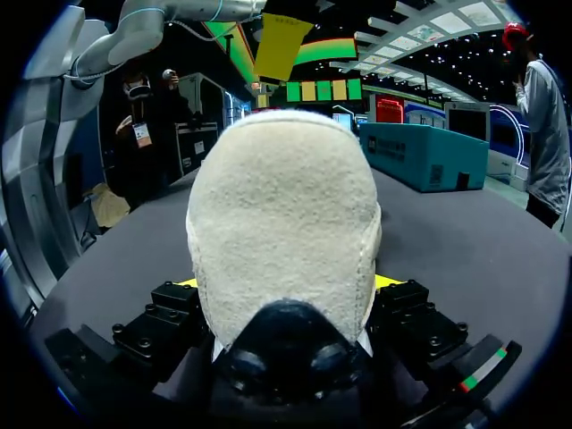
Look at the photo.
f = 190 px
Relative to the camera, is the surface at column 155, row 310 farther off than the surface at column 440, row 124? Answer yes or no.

no

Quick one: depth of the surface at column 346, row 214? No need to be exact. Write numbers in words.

six centimetres

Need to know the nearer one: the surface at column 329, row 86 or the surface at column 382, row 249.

the surface at column 382, row 249

